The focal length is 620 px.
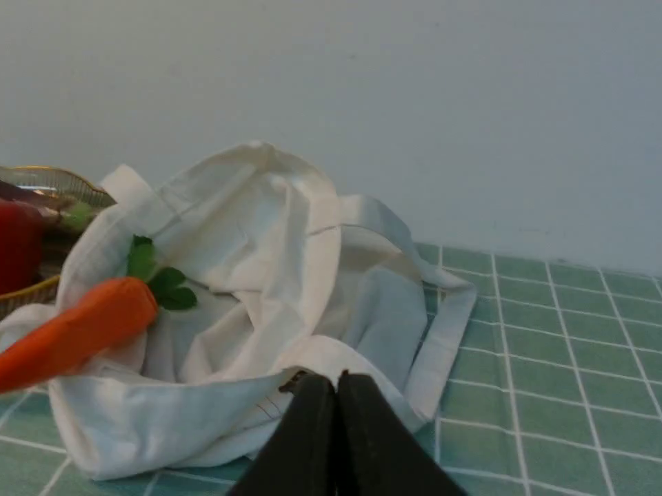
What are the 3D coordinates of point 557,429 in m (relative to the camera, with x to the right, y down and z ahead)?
(0.138, 0.111, 0.390)

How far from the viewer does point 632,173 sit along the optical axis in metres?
0.550

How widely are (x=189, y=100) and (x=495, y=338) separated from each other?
32.9 cm

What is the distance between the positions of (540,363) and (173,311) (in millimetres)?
259

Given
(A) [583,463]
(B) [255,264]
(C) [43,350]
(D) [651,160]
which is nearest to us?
(C) [43,350]

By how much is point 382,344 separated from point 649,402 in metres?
0.183

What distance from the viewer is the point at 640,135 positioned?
53.2 centimetres

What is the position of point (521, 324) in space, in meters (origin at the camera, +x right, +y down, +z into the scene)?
(0.148, 0.060, 0.495)

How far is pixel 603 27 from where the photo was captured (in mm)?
492

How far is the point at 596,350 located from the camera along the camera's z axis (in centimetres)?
47.7

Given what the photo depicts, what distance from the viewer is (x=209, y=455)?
1.009ft

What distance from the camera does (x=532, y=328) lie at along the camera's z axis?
49.0cm

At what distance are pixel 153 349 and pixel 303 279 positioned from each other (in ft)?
0.324

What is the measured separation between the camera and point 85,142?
585mm

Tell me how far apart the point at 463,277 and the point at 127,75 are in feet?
1.134

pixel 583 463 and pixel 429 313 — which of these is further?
pixel 429 313

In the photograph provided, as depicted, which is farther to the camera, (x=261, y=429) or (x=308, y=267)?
(x=308, y=267)

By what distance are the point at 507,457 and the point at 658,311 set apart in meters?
0.261

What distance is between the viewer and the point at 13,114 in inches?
22.73

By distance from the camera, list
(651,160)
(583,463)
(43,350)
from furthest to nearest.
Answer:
1. (651,160)
2. (583,463)
3. (43,350)

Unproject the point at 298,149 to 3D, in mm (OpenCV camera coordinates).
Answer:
(-30, -90, 568)

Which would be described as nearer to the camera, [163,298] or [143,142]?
[163,298]

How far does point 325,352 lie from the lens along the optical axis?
0.304 m
